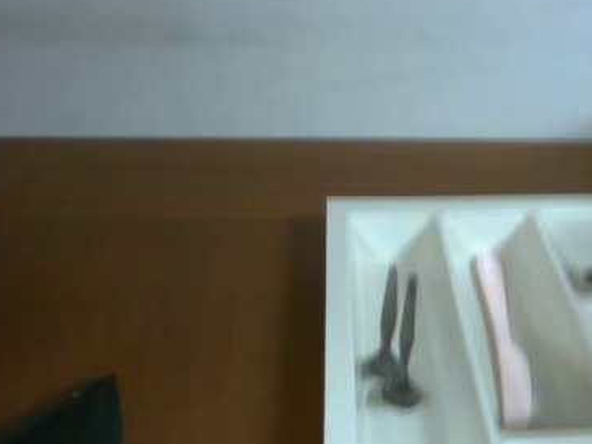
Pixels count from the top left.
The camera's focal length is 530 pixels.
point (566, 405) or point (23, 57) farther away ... Point (23, 57)
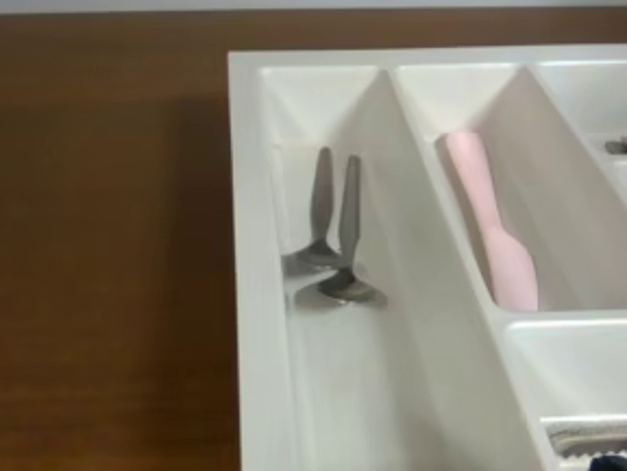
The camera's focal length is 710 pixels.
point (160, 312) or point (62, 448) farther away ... Point (160, 312)
